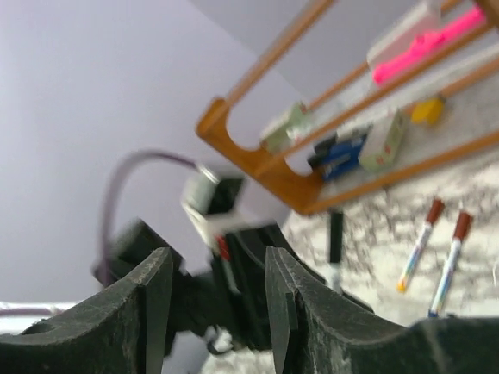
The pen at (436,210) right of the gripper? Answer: Yes
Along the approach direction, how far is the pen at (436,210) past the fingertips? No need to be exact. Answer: About 9 in
